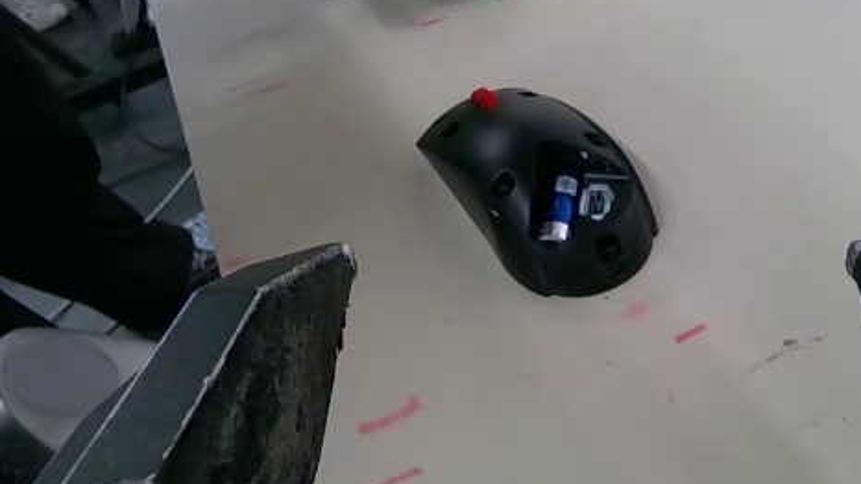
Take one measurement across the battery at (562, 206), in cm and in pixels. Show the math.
Physical size ≈ 2.4 cm
Edges: (552, 242), (572, 176)
Apparent size = √((572 − 552)² + (242 − 176)²) = 69 px
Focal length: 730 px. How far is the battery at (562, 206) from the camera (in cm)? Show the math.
Distance = focal length × physical size / apparent size = 730 × 2.4 / 69 = 25.4 cm
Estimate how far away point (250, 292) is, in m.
0.072
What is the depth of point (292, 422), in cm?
7.7
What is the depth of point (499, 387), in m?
0.226
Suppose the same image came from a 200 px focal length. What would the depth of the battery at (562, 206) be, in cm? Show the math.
Distance = focal length × physical size / apparent size = 200 × 2.4 / 69 = 7.0 cm
